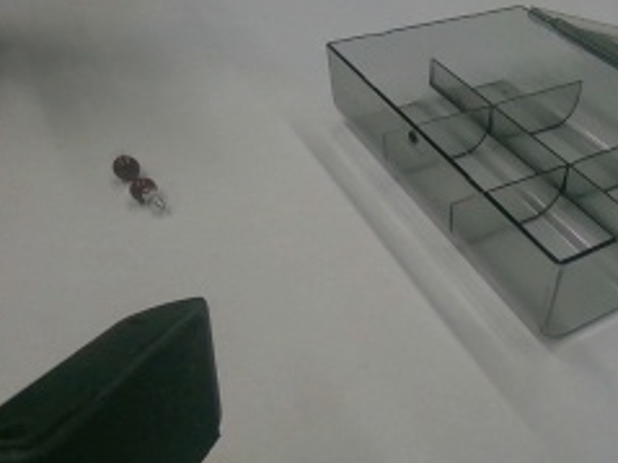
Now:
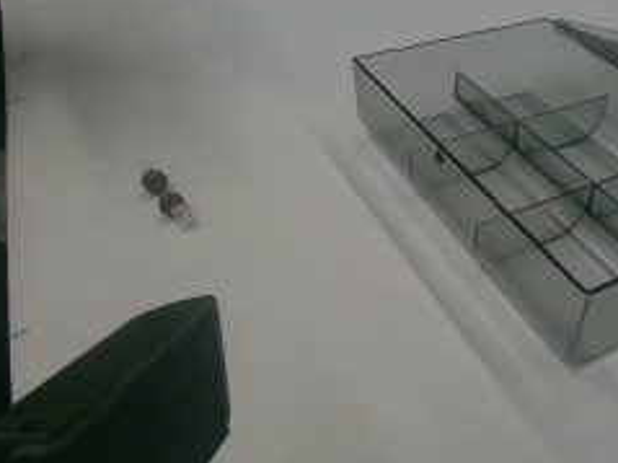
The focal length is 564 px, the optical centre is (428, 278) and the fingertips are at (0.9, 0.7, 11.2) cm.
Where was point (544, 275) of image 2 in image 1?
[519, 252]
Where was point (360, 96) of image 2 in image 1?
[335, 82]
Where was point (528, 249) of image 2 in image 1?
[505, 229]
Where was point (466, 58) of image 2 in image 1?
[440, 44]
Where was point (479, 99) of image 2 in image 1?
[455, 86]
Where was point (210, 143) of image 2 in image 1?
[183, 131]
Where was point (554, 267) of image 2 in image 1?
[528, 240]
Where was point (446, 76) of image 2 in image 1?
[421, 63]
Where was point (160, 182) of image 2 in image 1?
[131, 168]
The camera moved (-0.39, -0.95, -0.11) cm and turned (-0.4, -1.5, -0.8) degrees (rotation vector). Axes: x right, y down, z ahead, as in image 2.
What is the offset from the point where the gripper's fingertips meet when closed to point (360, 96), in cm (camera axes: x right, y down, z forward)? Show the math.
Match in image 1: (335, 82)
Lens distortion: small
Corrected for the turn = (335, 82) rotated by (0.4, 1.5, 0.8) degrees = (353, 77)
Parallax in y = 77 - 96 = -19 px
Pixels from centre = 77 - 278 = -201 px
Depth = (focal length * move down - pixels from centre * move ahead) / parallax = (564 * (-0.95) - (-201) * (-0.11)) / (-19) = (-535.8 - 22.11) / (-19) = -557.91 / (-19) = 29.4 cm
Right of the camera = (x - centre x) * depth / focal length = (360 - 428) * 29.4 / 564 = -3.5 cm
Down from the camera = (y - centre y) * depth / focal length = (96 - 278) * 29.4 / 564 = -9.5 cm
From the fingertips = (right, down, depth) - fingertips = (-3.5, -9.5, 29.4) - (0.9, 0.7, 11.2) = (-4.4, -10.2, 18.2) cm
Would closing now pinch that exact spot? no
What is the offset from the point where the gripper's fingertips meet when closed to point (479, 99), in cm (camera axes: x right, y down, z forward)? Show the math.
Match in image 1: (455, 86)
Lens distortion: small
Corrected for the turn = (455, 86) rotated by (0.4, 1.5, 0.8) degrees = (473, 82)
Parallax in y = 82 - 99 = -17 px
Pixels from centre = 82 - 278 = -196 px
Depth = (focal length * move down - pixels from centre * move ahead) / parallax = (564 * (-0.95) - (-196) * (-0.11)) / (-17) = (-535.8 - 21.56) / (-17) = -557.36 / (-17) = 32.8 cm
Right of the camera = (x - centre x) * depth / focal length = (479 - 428) * 32.8 / 564 = 3.0 cm
Down from the camera = (y - centre y) * depth / focal length = (99 - 278) * 32.8 / 564 = -10.4 cm
From the fingertips = (right, down, depth) - fingertips = (3.0, -10.4, 32.8) - (0.9, 0.7, 11.2) = (2.1, -11.1, 21.6) cm
Would closing now pinch that exact spot? no
